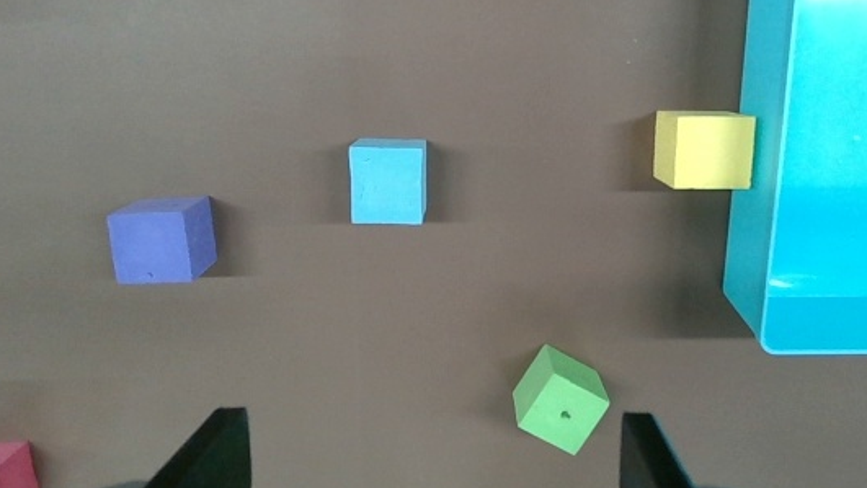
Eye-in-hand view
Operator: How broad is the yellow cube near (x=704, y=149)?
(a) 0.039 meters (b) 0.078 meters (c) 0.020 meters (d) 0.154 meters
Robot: b
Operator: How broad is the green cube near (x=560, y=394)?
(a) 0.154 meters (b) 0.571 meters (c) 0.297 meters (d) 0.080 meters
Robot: d
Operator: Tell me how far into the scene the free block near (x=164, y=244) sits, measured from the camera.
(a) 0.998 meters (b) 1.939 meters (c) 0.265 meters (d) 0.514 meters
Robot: d
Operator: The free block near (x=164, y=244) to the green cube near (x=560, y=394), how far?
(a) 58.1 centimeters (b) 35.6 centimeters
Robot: b
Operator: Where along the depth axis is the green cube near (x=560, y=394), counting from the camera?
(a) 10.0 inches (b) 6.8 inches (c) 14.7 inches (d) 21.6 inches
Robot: d
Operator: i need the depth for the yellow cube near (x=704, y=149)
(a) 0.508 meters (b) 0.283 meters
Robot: a
